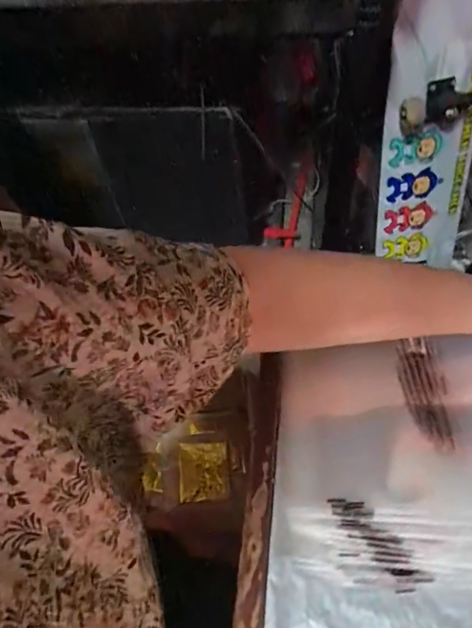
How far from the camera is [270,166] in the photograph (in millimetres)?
1155

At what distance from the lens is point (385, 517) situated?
348mm

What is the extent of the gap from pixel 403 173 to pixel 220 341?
84.9 centimetres

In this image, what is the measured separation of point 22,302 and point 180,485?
35.80 inches

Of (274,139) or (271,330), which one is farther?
(274,139)

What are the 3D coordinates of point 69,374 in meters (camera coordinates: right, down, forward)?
(-0.087, 0.032, 0.230)

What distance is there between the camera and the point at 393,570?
0.332 meters

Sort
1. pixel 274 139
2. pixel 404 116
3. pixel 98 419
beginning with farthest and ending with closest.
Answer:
pixel 274 139
pixel 404 116
pixel 98 419

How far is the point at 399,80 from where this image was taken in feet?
3.045

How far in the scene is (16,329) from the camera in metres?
0.195

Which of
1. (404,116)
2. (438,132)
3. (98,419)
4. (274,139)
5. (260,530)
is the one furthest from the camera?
(274,139)

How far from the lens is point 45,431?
0.200 m

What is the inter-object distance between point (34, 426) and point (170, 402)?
0.110m

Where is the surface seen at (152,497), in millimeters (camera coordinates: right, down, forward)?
(-191, 421, 997)

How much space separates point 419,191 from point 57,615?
1.028 m

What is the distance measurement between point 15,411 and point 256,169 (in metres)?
1.077

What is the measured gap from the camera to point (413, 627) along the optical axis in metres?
0.319

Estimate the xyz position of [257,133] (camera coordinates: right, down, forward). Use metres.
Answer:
(0.048, -0.404, 1.010)

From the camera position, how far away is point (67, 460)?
212 millimetres

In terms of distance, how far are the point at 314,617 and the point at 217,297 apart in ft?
0.829

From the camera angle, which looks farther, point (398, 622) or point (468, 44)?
point (468, 44)

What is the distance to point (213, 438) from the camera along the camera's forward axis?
105.4 cm

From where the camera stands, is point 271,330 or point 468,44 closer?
point 271,330
